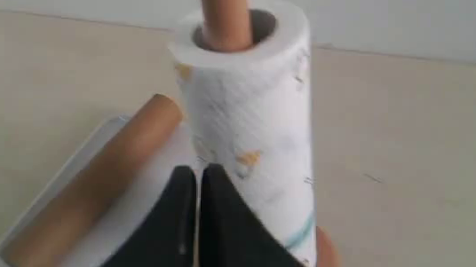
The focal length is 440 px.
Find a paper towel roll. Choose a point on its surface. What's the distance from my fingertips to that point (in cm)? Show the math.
Where the fingertips would meet: pixel (199, 196), depth ≈ 12.0 cm
Paper towel roll: pixel (245, 98), depth ≈ 24.0 cm
Forward = object depth - fingertip depth = 24.0 - 12.0 = 12.0 cm
Right of the fingertips ≈ 2.5 cm
Down from the fingertips ≈ -2.2 cm
Total distance = √(forward² + right² + down²) = √(12.0² + 2.5² + (-2.2)²) = 12.5 cm
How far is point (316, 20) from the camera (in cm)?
67.9
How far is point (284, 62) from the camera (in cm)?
23.3
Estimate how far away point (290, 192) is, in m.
0.30
